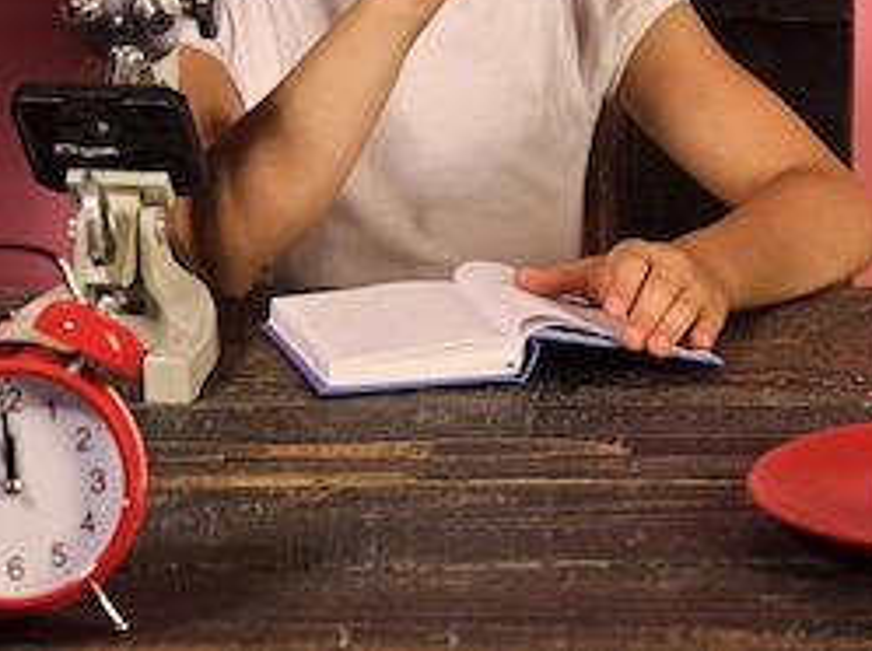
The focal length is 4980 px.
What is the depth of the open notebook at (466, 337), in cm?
261.5
